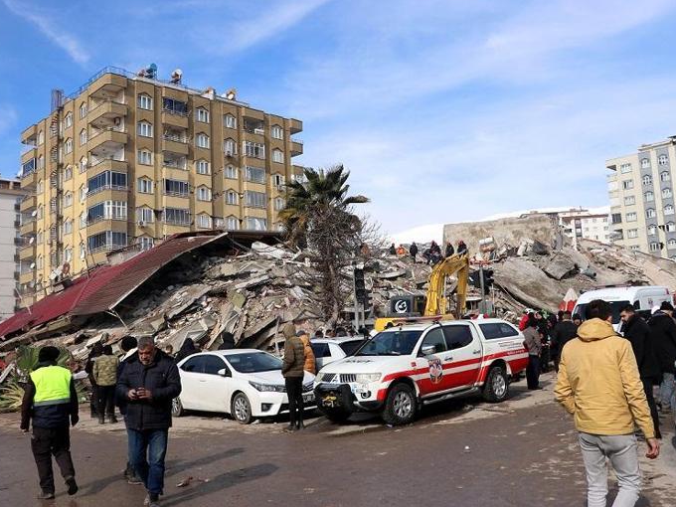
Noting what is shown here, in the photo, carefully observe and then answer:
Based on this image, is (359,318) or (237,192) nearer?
(359,318)

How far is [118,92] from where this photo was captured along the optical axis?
5621 cm

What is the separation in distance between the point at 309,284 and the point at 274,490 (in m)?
19.6

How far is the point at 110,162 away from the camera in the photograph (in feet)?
178

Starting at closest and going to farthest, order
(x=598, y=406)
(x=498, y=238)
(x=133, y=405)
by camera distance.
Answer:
1. (x=598, y=406)
2. (x=133, y=405)
3. (x=498, y=238)

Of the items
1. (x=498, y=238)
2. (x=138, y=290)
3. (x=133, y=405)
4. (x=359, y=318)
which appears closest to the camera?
(x=133, y=405)

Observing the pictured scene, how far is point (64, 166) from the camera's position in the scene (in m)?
61.2

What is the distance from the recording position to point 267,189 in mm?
65549

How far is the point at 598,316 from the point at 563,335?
8285mm

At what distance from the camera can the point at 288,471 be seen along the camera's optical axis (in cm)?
826

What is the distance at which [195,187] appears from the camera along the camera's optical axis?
60.1 meters

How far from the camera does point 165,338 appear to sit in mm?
23654

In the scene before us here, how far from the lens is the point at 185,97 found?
60144 mm

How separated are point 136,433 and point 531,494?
13.8ft

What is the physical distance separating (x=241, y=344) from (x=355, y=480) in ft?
51.0

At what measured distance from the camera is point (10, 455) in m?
11.1

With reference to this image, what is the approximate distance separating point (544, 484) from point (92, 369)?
34.5 feet

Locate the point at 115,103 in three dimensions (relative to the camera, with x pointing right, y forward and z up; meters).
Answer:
(-18.72, 54.87, 12.61)

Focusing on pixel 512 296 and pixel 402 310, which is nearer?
pixel 402 310

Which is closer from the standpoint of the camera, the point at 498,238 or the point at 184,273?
the point at 184,273

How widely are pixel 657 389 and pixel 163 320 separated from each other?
57.5 ft

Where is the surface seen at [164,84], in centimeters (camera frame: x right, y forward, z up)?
(-1636, 6132, 1599)

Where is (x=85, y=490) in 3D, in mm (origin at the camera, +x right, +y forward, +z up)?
(-3040, 7858, -2861)
